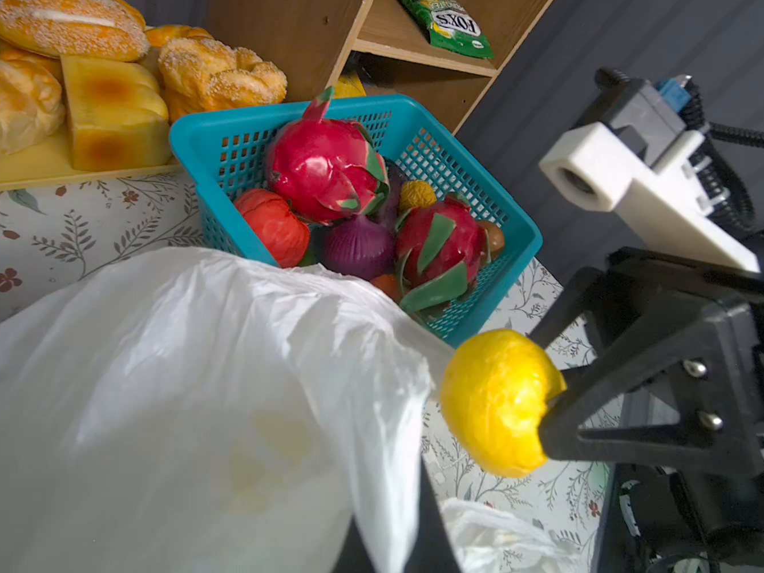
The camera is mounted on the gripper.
Query: In this wrist photo, which way must the yellow fruit @ (501, 380) be shifted sideways to sit at the horizontal centre?
Result: left
Query: in the photo, does the yellow fruit @ (501, 380) have to go down or up to get to the basket @ (219, 142)?
Result: up
Query: Against the yellow fruit @ (501, 380), is the basket @ (219, 142) positioned right or left in this shot?
Result: left
Query: With the gripper fingers opening to 1.1 inches, is the yellow fruit @ (501, 380) narrow enough to fit between them? Answer yes or no.
Result: No.
Query: The yellow fruit @ (501, 380) is the goal; which way does the basket @ (219, 142) move relative to the camera: farther or closer?
Result: closer
